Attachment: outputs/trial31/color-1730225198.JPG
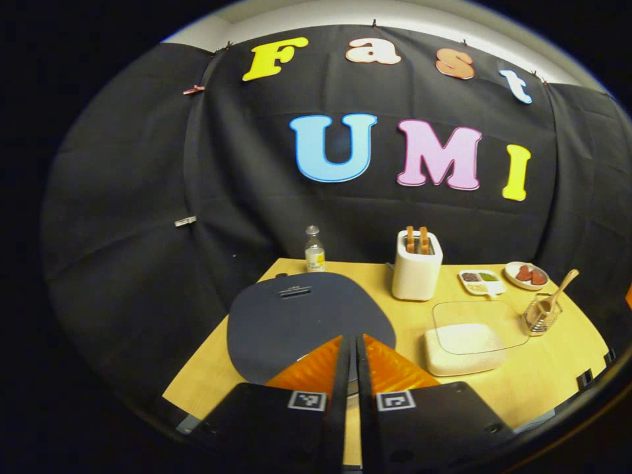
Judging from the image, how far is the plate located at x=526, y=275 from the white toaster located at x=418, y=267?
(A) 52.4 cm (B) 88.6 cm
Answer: (A)
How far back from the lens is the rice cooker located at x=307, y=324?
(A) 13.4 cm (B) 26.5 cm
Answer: (B)
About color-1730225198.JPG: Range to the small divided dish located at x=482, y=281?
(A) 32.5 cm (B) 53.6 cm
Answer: (B)
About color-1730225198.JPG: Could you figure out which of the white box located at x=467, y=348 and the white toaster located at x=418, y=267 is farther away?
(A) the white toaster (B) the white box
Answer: (A)
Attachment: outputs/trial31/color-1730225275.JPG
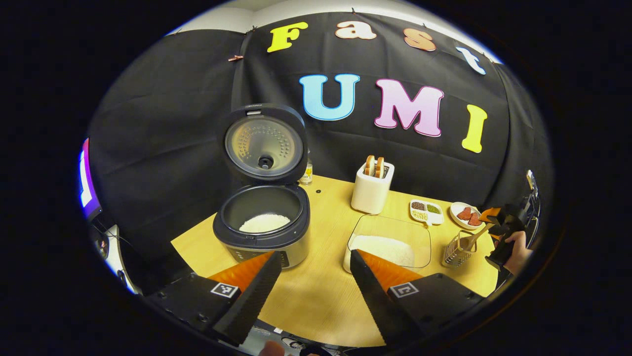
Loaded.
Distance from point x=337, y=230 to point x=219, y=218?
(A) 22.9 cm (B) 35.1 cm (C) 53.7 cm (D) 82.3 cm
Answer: (B)
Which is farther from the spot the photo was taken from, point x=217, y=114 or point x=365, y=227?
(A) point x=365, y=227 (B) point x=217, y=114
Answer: (B)
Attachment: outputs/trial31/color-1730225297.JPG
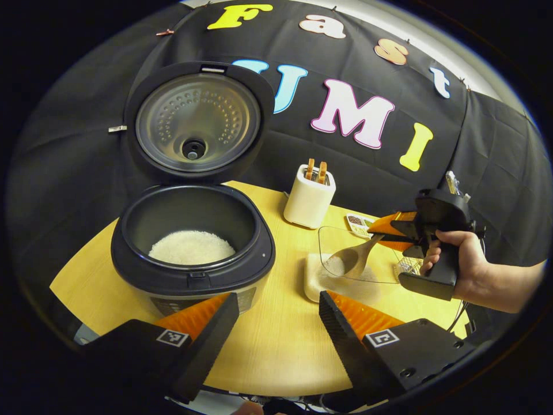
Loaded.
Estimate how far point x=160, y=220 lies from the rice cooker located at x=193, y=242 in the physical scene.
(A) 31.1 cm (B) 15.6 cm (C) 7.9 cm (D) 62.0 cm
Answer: (C)
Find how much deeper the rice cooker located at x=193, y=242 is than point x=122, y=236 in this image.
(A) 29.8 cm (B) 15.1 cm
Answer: (B)
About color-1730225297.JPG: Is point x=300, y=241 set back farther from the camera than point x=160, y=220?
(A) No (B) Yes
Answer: (B)
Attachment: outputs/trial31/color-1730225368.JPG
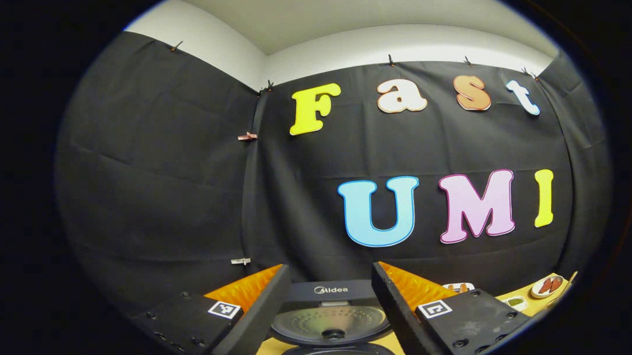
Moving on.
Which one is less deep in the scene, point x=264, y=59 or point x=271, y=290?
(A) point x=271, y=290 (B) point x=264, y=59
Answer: (A)
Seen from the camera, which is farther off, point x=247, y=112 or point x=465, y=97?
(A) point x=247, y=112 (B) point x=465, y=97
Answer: (A)
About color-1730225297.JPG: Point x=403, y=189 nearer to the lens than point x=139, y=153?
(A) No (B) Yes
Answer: (A)
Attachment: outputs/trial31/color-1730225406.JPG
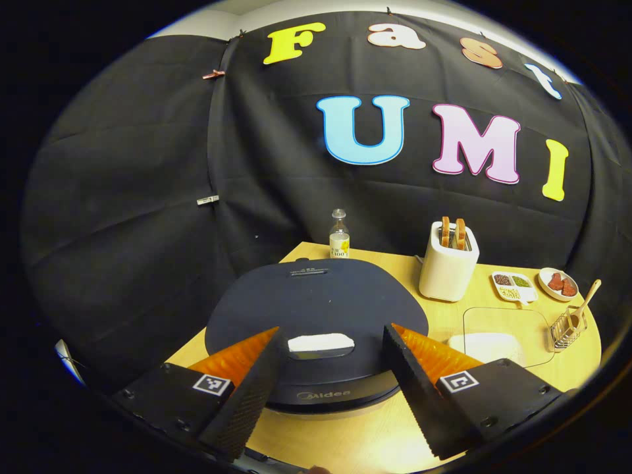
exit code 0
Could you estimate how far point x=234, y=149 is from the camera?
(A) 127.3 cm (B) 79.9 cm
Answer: (B)
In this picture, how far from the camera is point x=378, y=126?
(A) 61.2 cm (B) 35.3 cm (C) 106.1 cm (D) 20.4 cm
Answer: (A)
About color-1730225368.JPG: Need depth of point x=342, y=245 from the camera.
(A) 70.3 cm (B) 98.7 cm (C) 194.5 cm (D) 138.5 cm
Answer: (A)
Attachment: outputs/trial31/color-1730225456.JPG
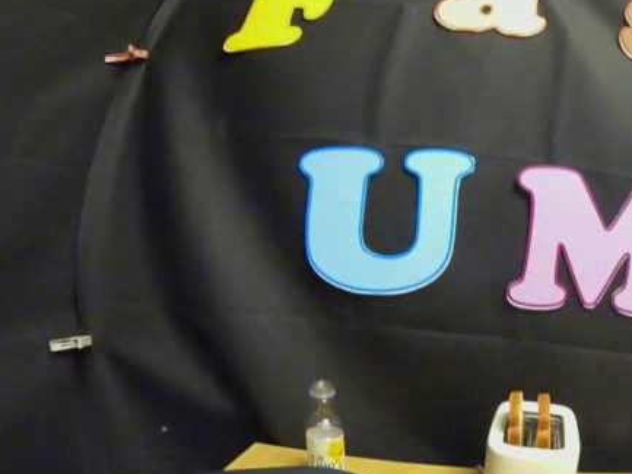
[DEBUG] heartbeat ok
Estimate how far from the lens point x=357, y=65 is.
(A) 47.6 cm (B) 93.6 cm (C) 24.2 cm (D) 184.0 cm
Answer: (B)
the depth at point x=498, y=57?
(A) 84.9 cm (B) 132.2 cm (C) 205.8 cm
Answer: (A)
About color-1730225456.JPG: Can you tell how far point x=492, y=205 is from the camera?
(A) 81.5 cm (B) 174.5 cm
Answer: (A)
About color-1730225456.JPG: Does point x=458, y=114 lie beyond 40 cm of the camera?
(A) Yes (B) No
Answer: (A)
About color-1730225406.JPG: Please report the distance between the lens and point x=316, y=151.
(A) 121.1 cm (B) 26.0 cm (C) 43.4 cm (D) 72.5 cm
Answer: (D)
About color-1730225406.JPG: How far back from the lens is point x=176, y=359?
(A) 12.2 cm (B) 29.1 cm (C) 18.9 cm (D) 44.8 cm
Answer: (B)
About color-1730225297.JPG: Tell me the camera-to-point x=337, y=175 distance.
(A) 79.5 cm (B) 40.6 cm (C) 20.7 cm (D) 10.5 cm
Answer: (A)
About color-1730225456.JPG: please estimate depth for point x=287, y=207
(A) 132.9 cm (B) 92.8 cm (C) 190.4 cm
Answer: (B)
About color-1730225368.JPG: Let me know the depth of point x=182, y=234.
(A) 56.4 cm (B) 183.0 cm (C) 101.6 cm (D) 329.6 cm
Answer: (A)
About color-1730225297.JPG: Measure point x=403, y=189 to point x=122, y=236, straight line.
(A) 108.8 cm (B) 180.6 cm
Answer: (A)
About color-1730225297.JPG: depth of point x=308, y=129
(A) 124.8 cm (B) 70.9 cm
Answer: (B)
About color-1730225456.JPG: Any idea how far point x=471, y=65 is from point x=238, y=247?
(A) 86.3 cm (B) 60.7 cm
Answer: (B)
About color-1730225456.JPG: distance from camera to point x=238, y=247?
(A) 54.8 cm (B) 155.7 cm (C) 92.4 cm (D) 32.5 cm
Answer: (C)
